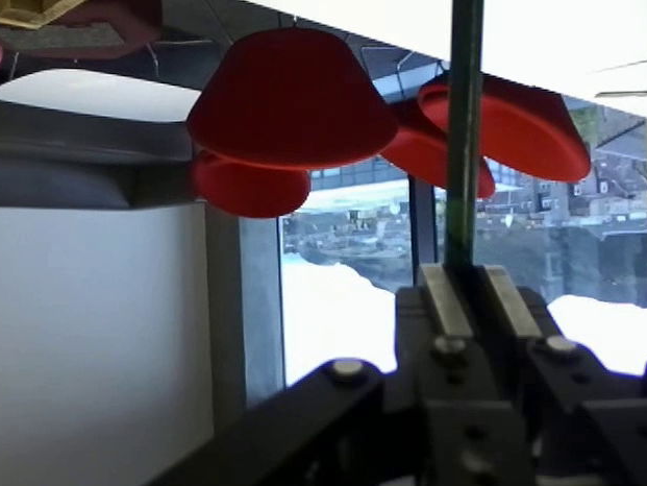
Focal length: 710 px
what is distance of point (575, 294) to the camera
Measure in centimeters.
roughly 436.1 cm
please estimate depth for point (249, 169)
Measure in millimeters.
roughly 3951 mm
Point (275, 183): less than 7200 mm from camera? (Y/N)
Y
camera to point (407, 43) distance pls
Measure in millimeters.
roughly 1038 mm
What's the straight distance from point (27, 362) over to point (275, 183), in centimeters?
roughly 183.3 cm
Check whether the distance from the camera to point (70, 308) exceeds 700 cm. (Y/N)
N
